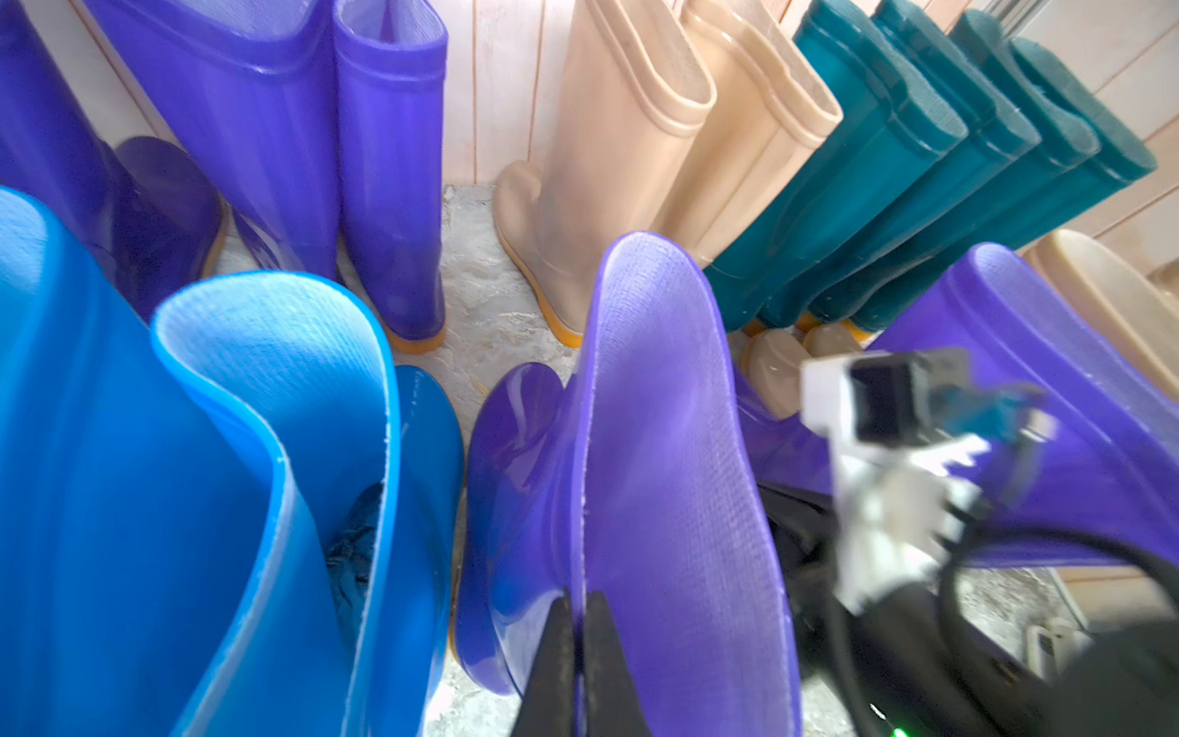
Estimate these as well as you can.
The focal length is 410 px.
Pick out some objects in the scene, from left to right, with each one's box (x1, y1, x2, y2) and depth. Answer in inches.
- beige rubber boot: [493, 0, 716, 348]; 8.8 in
- beige rubber boot: [655, 0, 842, 268]; 9.7 in
- teal rubber boot: [706, 0, 967, 330]; 10.8 in
- beige rubber boot: [740, 329, 811, 419]; 17.6 in
- teal rubber boot: [760, 0, 1040, 327]; 11.0 in
- beige rubber boot: [802, 323, 863, 358]; 18.6 in
- teal rubber boot: [833, 11, 1100, 332]; 18.1 in

